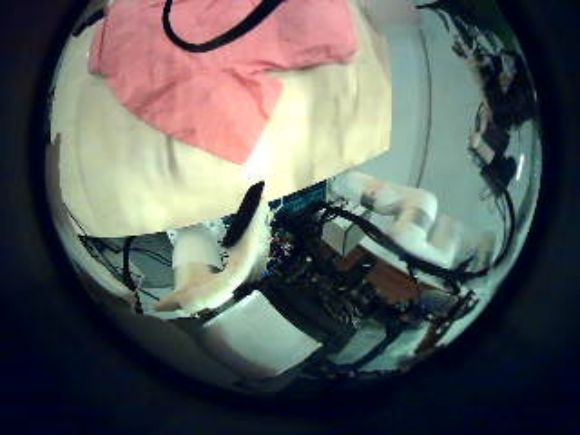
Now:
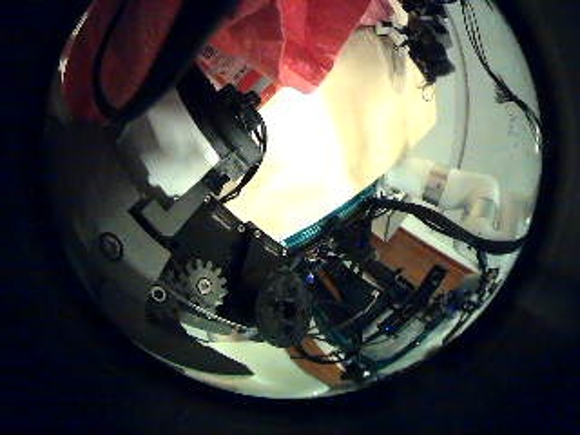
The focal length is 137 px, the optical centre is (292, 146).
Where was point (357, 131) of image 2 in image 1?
[306, 142]
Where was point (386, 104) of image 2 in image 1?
[333, 127]
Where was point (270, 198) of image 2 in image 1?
[241, 173]
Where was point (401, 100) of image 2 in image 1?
[348, 126]
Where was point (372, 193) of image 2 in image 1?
[321, 197]
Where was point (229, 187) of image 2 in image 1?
[217, 159]
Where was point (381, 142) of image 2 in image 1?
[325, 153]
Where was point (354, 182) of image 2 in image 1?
[301, 177]
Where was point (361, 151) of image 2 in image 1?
[307, 156]
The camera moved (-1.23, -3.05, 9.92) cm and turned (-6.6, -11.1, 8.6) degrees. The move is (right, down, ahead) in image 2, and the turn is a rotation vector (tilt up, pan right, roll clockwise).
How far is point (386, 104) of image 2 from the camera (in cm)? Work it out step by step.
Match in image 1: (333, 127)
Lens distortion: too large to triangulate
Depth by eye ≈ 20.6 cm
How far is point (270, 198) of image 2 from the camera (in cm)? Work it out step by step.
Match in image 1: (241, 173)
Lens distortion: small
Corrected for the turn = (241, 173) rotated by (6.6, 11.1, -8.6) degrees = (273, 161)
Disparity in y = 161 - 198 = -37 px
Pixels from centre = 161 - 146 = 15 px
Depth = (focal length × move down - pixels from centre × move ahead) / disparity = (137 × (-3.05) - 15 × 9.92) / (-37) = (-417.85 - 148.8) / (-37) = -566.65 / (-37) = 15.3 cm
